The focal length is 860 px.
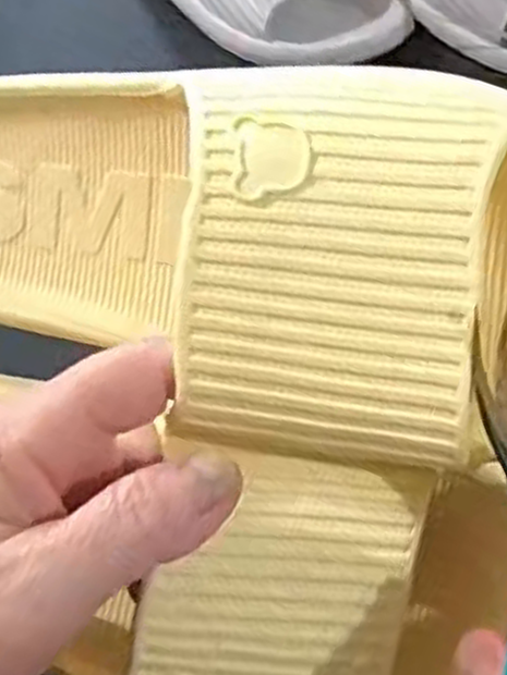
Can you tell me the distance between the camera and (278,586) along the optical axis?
238mm

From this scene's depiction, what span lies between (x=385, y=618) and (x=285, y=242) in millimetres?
112

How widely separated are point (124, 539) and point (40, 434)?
3.3 centimetres

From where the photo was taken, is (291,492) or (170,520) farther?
(291,492)

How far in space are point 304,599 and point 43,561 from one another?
7.8cm

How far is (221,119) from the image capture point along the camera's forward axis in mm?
219

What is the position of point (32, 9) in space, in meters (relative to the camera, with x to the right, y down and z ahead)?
(-0.145, -0.217, 0.563)

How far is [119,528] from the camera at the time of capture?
0.199m

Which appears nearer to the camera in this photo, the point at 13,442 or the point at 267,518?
the point at 13,442

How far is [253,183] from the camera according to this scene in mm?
213

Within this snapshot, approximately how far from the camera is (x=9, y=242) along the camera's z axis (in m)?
0.292

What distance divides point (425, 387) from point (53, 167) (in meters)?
0.146

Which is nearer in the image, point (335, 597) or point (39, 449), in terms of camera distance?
point (39, 449)

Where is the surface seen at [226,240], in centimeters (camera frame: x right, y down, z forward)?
(-0.6, -2.4, 21.1)

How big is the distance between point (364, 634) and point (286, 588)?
28 millimetres

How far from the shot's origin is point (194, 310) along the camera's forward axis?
21.2 cm

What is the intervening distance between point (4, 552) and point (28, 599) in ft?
0.037

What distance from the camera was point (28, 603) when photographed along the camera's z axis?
194mm

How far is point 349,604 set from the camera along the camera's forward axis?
0.245m

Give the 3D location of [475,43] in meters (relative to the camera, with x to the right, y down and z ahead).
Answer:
(0.136, -0.180, 0.508)

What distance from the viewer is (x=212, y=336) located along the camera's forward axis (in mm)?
213
